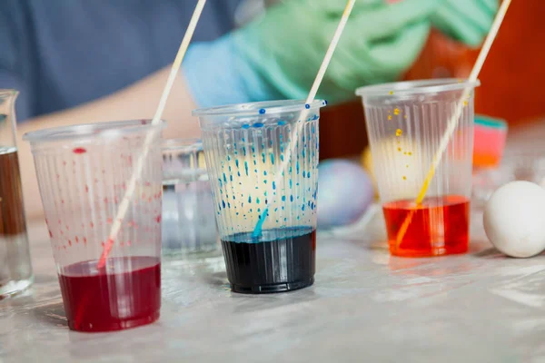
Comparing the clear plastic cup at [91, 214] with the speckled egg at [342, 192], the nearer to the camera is the clear plastic cup.
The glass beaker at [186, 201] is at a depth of 26.3 inches.
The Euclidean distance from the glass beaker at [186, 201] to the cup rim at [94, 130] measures 5.7 inches.
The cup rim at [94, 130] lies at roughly 20.9 inches from the camera.
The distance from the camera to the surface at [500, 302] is 20.7 inches.
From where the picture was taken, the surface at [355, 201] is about 28.6 inches away.
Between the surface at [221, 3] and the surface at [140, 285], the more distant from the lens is the surface at [221, 3].
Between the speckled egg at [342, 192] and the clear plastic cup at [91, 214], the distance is 9.5 inches.
